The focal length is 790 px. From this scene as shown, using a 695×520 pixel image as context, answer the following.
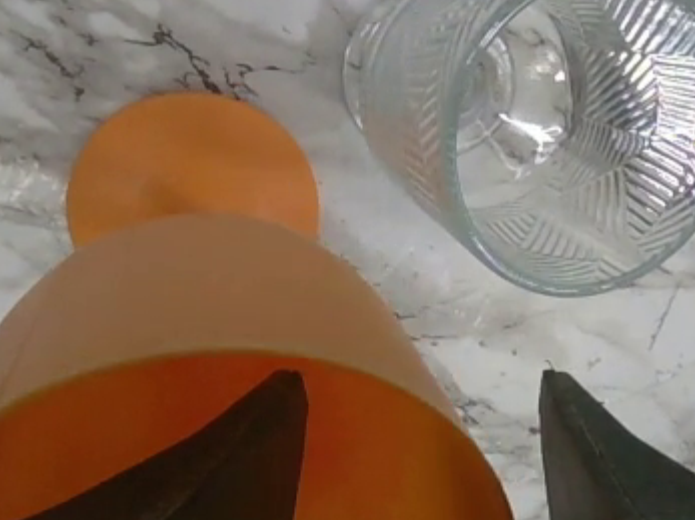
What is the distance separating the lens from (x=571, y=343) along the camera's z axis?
0.303m

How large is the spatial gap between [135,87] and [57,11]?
0.027m

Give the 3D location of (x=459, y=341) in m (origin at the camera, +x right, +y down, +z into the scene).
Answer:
(0.042, 0.030, 0.291)

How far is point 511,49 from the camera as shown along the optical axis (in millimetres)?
248

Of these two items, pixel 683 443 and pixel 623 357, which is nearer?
pixel 623 357

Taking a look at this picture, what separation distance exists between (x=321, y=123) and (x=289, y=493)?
14.8 cm

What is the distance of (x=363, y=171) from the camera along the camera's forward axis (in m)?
0.263

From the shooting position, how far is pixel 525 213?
7.95 inches

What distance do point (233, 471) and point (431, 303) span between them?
190 millimetres

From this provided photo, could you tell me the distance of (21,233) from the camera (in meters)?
0.247

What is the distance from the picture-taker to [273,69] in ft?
0.808

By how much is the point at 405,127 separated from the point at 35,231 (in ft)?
0.442

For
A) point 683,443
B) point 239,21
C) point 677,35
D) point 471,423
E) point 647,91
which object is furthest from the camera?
point 683,443

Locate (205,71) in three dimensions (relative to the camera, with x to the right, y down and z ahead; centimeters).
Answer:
(-4.1, -5.6, 24.2)

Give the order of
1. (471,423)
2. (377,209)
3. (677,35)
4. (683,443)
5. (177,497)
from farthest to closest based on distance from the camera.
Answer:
(683,443) > (471,423) > (377,209) > (677,35) > (177,497)

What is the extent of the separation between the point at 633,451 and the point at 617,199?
0.319 feet

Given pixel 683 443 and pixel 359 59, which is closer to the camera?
pixel 359 59

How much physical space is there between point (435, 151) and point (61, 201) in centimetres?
14.2

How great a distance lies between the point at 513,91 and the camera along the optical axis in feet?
0.824

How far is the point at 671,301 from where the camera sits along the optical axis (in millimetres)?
307

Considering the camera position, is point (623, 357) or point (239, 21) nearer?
point (239, 21)

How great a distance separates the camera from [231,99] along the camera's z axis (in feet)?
0.808

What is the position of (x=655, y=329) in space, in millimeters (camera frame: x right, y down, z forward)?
(127, 28, 310)
